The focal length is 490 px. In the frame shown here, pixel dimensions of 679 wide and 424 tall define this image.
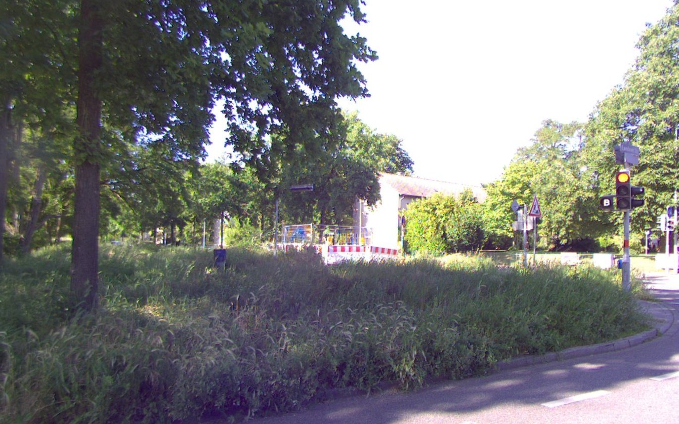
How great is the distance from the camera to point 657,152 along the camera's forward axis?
2838 centimetres

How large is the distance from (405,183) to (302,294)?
53.8 m

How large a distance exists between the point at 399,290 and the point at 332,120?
3.41 meters

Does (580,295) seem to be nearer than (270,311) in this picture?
No

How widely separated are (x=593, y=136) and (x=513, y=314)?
2910 centimetres

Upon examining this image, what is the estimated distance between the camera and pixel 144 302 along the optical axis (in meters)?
6.42

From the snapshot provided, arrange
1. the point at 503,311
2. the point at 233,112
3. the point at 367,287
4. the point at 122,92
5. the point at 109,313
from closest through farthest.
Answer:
the point at 122,92 → the point at 109,313 → the point at 503,311 → the point at 233,112 → the point at 367,287

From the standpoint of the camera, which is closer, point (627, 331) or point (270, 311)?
point (270, 311)

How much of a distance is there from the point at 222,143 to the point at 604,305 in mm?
6863

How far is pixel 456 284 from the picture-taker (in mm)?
8685

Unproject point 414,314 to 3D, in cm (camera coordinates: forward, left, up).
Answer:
(644, -101, -132)

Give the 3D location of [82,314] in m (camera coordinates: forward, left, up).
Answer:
(5.22, 2.76, -1.06)

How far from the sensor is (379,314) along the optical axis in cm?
702

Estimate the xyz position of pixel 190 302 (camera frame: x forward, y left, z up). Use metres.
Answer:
(6.99, 2.15, -1.26)

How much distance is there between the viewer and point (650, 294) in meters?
13.7

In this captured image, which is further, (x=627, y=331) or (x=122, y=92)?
(x=627, y=331)

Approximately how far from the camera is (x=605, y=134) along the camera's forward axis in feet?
98.5

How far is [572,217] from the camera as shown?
112ft

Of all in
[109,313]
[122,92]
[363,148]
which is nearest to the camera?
[122,92]

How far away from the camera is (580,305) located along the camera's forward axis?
25.1ft

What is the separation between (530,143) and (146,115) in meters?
52.7

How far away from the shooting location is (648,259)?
1223 inches

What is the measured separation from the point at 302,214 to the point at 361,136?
251 inches
